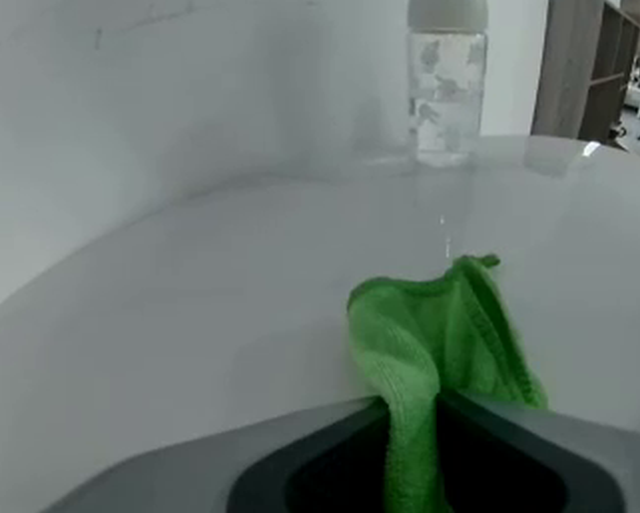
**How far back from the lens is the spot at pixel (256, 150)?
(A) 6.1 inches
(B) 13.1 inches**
(B)

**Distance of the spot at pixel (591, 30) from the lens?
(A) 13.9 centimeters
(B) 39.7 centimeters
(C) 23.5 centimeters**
(B)

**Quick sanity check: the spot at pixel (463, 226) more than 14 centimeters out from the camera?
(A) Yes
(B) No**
(A)

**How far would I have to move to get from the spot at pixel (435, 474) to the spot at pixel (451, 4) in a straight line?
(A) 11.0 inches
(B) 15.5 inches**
(A)

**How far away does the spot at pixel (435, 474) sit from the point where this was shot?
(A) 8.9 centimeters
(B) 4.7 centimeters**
(A)

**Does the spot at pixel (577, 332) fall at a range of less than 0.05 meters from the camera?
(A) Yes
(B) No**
(B)

